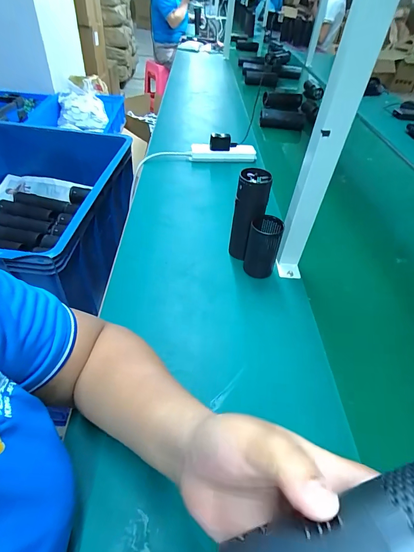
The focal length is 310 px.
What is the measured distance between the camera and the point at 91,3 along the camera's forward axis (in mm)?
1981

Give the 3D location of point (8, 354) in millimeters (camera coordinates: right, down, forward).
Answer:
(-151, 60, 238)

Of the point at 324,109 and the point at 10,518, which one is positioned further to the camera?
the point at 324,109

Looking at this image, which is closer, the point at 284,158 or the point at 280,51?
the point at 284,158

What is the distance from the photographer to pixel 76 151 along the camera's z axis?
3.208ft

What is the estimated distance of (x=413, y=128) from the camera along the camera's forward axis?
3.881 ft

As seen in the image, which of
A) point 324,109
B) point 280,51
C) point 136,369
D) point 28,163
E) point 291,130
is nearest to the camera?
point 136,369

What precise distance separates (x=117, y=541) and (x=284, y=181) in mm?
1183

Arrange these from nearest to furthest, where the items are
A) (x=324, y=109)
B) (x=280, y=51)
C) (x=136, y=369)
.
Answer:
1. (x=136, y=369)
2. (x=324, y=109)
3. (x=280, y=51)

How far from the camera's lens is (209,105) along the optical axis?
1.24m

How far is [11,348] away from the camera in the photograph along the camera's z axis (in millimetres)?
239

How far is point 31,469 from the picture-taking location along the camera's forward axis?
22.4 cm

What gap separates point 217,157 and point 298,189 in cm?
43.7

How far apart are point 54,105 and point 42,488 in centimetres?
193.8

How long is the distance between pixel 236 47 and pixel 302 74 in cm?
88.1

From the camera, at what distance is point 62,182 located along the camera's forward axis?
1.01 meters

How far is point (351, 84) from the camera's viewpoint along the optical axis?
373 millimetres

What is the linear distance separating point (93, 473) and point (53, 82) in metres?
2.09

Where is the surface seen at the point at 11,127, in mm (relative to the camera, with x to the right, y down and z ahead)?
(-603, -457, 959)

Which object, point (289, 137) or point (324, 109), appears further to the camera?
point (289, 137)

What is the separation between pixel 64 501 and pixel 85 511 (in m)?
0.10

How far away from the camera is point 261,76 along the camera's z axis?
1.70 m

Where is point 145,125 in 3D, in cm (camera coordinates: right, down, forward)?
(-39.6, -97.2, 200.8)
